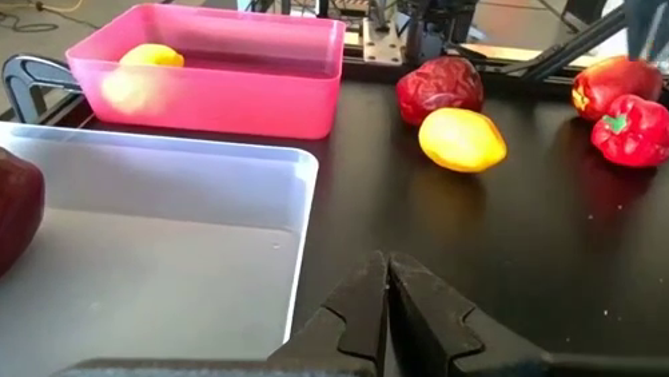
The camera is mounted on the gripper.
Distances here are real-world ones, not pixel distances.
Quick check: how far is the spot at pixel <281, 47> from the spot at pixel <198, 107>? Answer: Somewhere around 18.4 cm.
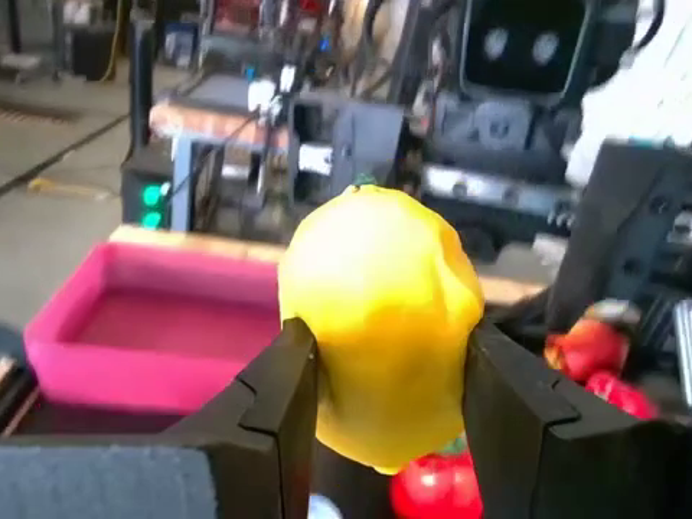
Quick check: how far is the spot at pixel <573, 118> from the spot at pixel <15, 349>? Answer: Somewhere around 44.7 cm.
